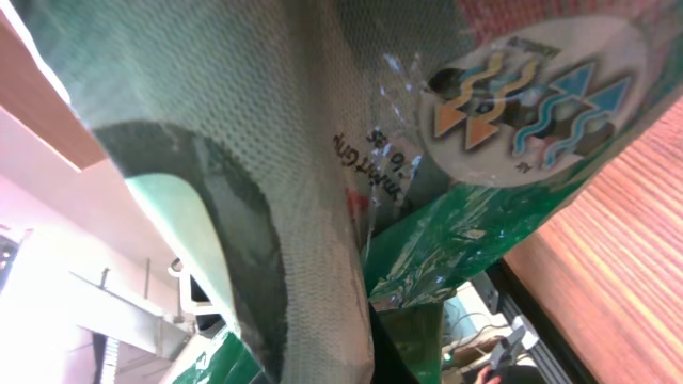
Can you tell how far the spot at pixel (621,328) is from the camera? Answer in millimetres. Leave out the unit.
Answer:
232
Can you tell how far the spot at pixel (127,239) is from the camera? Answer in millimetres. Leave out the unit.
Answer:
2245
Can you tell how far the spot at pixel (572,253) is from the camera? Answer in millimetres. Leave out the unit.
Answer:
253
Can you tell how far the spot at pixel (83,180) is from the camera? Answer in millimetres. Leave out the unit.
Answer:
1818
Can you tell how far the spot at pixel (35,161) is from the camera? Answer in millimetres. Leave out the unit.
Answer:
1658
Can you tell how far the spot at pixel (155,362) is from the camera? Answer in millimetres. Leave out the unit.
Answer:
2354
